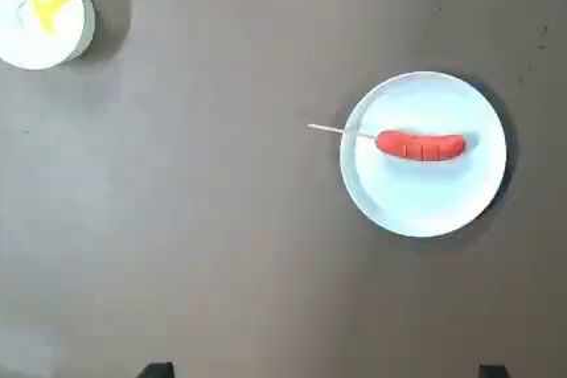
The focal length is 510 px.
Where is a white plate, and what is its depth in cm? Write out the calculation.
Pixel: (411, 197)
Endpoints: (423, 72), (423, 235)
Size in the image = 235 - 72 = 163 px
Real size ≈ 18.4 cm
Distance from the camera = focal length · real size / size in the image = 510 · 18.4 / 163 = 57.6 cm
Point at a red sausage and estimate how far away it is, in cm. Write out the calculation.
Pixel: (402, 144)
Endpoints: (375, 143), (463, 149)
Size in the image = √((463 - 375)² + (149 - 143)²) = 88 px
Real size ≈ 9.6 cm
Distance from the camera = focal length · real size / size in the image = 510 · 9.6 / 88 = 55.6 cm
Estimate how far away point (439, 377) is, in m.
0.628
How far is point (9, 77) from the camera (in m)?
0.591
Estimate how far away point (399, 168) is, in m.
0.586
